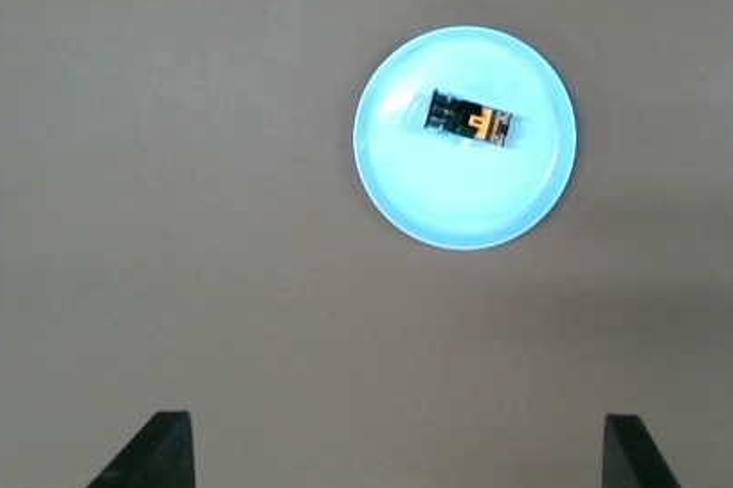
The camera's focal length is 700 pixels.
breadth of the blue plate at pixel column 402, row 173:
18.7 cm.
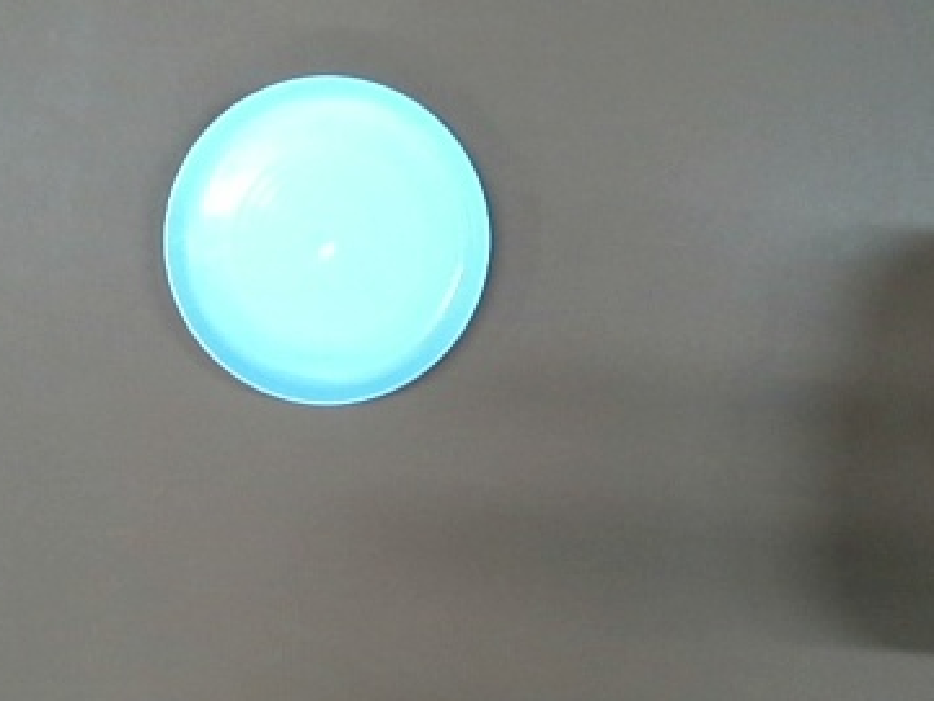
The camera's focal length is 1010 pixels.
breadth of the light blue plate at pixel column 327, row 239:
18.8 cm.
